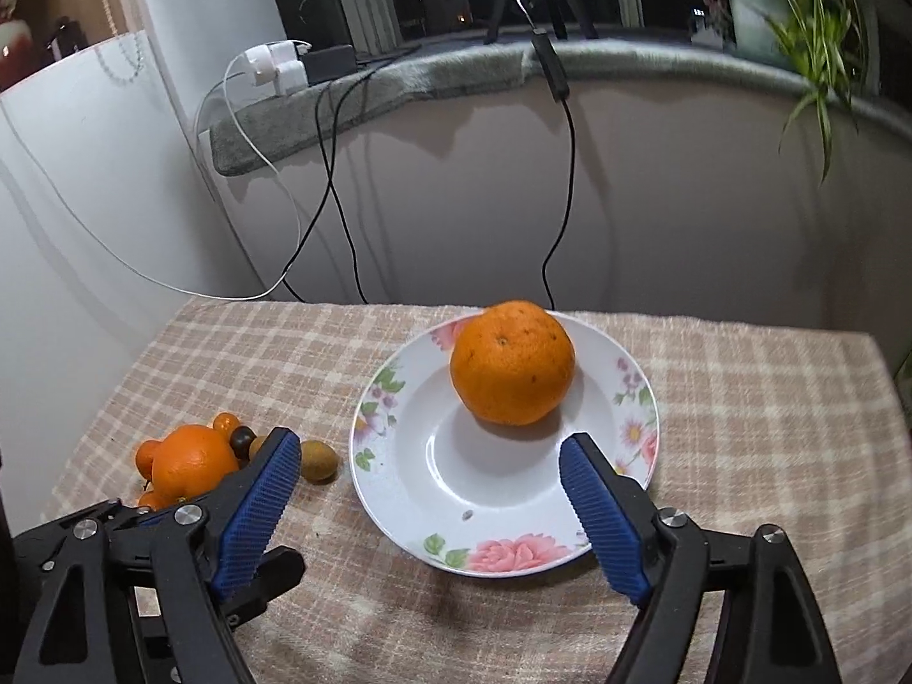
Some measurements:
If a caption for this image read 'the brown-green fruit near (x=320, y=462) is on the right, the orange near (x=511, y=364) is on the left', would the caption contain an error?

Yes.

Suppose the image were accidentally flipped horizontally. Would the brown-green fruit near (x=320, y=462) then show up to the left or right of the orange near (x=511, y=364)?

Right.

